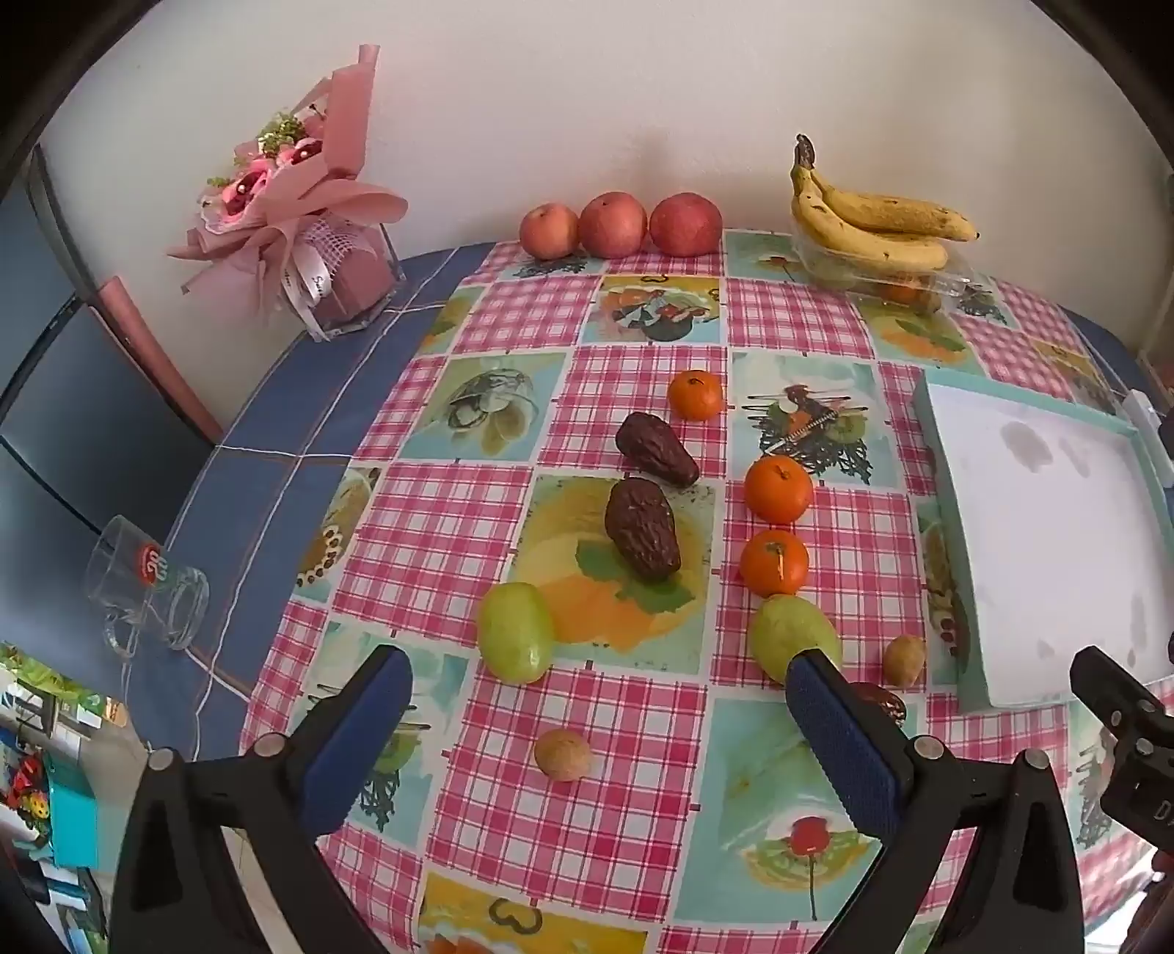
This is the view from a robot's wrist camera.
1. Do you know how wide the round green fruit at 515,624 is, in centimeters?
About 3.8 centimeters.
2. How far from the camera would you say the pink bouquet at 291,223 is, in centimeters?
About 27.2 centimeters.
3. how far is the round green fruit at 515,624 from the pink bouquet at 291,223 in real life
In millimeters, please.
About 398 millimeters.
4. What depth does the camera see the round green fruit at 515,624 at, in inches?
About 8.1 inches.
